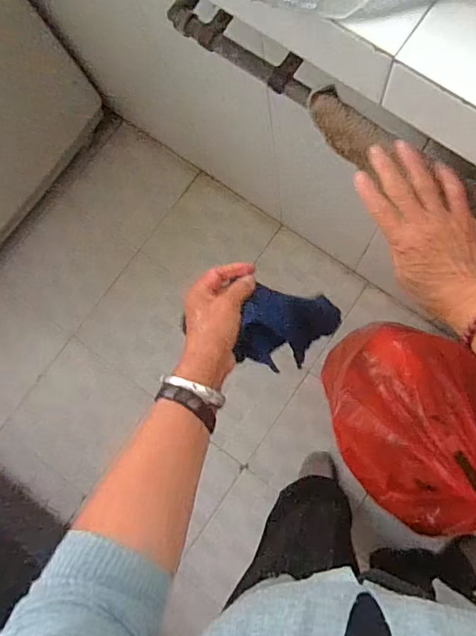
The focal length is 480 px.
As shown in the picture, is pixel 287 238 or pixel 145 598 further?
pixel 287 238

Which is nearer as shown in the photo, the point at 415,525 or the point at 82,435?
the point at 415,525

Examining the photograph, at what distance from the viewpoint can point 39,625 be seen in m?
0.314

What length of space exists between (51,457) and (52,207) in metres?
0.624

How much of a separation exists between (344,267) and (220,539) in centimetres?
68.8

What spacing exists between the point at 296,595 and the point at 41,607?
0.155 meters

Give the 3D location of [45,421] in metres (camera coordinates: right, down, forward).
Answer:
(-0.463, 0.238, 1.289)

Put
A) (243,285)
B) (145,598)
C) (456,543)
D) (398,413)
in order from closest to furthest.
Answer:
(145,598)
(243,285)
(398,413)
(456,543)

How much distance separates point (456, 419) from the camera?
2.724 ft

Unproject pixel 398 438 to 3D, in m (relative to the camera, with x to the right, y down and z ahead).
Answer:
(0.290, 0.207, 0.863)

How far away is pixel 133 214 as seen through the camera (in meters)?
1.299

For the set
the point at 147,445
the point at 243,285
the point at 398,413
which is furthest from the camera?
the point at 398,413

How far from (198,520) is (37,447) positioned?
442 mm

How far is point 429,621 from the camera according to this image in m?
0.278

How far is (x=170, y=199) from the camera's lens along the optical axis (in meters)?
1.286

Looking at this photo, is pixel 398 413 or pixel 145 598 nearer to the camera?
pixel 145 598

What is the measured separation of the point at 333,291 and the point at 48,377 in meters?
0.744

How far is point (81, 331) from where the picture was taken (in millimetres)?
1300

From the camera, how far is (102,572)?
354mm

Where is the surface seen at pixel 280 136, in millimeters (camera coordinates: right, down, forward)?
(107, -445, 1113)

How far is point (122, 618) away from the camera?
1.125 feet

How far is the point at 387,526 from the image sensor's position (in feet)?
3.647

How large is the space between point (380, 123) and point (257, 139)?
0.737 m
